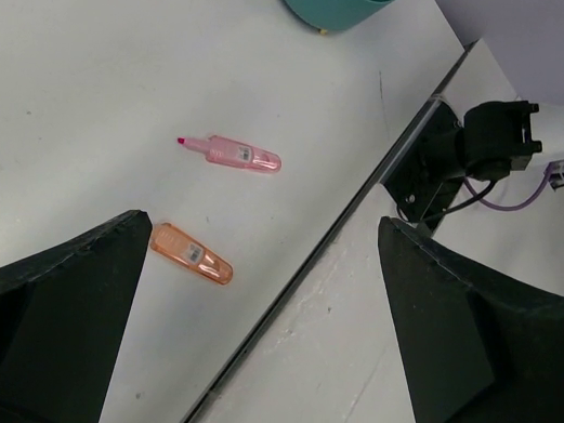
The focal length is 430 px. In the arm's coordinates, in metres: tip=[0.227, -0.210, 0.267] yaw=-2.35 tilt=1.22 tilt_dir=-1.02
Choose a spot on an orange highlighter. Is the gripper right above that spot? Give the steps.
Orange highlighter: at (171, 241)
Spot straight below the gripper: (111, 261)
Error right in the picture ≈ 0.047 m
Error up in the picture ≈ 0.019 m
Picture right, in the arm's axes = (cos(yaw), sin(yaw)) = (cos(-2.35), sin(-2.35)) = (-0.703, -0.711)
Picture up, in the arm's axes = (-sin(yaw), cos(yaw)) = (0.711, -0.703)
Move = error right × picture right + error up × picture up = 0.047 × (-0.703, -0.711) + 0.019 × (0.711, -0.703) = (-0.020, -0.047) m
Goal = tip + move = (0.227, -0.210) + (-0.020, -0.047) = (0.207, -0.257) m
Length of the move = √((-0.020)² + (-0.047)²) = 0.051 m
Lined up (within 0.02 m)? 0.051 ≥ 0.02, so no
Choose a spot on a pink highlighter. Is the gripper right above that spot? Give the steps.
Pink highlighter: at (221, 150)
Spot straight below the gripper: (111, 261)
Error right in the picture ≈ 0.090 m
Error up in the picture ≈ 0.110 m
Picture right, in the arm's axes = (cos(yaw), sin(yaw)) = (cos(-2.35), sin(-2.35)) = (-0.703, -0.711)
Picture up, in the arm's axes = (-sin(yaw), cos(yaw)) = (0.711, -0.703)
Move = error right × picture right + error up × picture up = 0.090 × (-0.703, -0.711) + 0.110 × (0.711, -0.703) = (0.015, -0.141) m
Goal = tip + move = (0.227, -0.210) + (0.015, -0.141) = (0.242, -0.351) m
Length of the move = √(0.015² + (-0.141)²) = 0.142 m
Lined up (within 0.02 m)? 0.142 ≥ 0.02, so no
